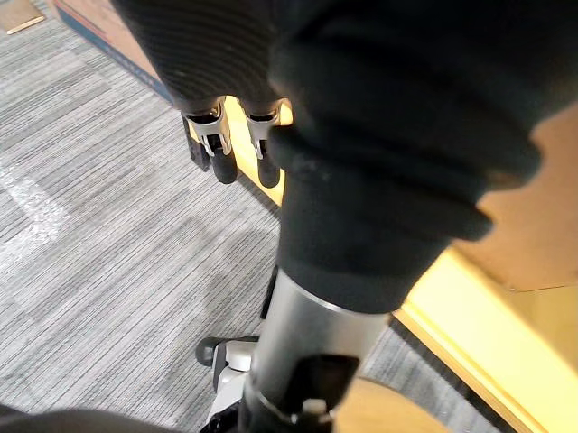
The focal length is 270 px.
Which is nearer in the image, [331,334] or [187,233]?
[331,334]

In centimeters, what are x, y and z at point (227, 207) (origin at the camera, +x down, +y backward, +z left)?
(-3.7, -63.2, 15.8)

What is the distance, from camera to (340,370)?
0.093 meters

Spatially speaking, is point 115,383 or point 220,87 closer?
point 220,87

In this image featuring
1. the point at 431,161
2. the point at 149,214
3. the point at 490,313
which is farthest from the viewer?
the point at 149,214

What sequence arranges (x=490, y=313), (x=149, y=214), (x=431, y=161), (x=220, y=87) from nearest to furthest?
(x=431, y=161)
(x=220, y=87)
(x=490, y=313)
(x=149, y=214)

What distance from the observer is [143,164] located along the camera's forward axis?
627 millimetres

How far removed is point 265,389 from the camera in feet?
0.346

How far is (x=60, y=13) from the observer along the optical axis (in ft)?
2.286

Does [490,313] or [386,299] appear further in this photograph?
[490,313]

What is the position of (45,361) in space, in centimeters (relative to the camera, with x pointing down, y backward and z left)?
(25.2, -49.0, 45.5)

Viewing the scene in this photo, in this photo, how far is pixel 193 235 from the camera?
60.0 cm

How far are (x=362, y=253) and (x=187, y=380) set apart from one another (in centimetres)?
58.4

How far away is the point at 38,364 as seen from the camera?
486mm

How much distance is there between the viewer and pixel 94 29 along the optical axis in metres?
0.654

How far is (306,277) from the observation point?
0.261 feet

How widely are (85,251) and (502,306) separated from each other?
79.5 cm

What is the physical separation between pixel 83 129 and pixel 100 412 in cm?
74.1

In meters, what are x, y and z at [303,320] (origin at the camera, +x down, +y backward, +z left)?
(0.031, -0.086, -0.003)

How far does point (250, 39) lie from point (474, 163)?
58mm

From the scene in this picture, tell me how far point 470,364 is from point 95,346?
2.169ft

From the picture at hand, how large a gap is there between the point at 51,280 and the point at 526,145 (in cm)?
71.7

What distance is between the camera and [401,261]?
0.072 m
